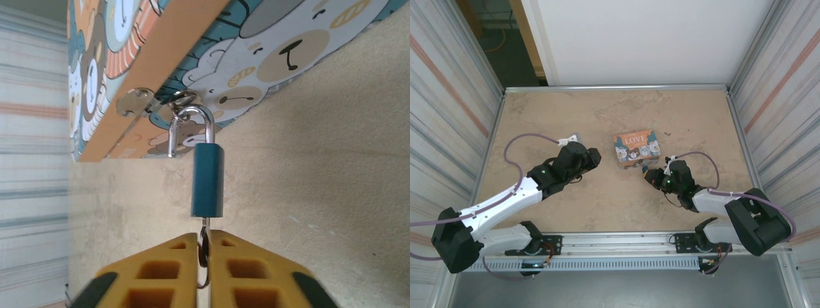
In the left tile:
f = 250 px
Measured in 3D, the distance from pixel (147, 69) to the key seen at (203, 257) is 6.9 cm.
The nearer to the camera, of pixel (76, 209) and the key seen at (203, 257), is the key seen at (203, 257).
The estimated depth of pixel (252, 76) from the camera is 10.5 cm.
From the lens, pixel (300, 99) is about 11.1 cm away.
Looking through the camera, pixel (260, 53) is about 9.1 cm away.
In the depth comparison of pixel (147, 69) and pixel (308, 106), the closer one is pixel (147, 69).
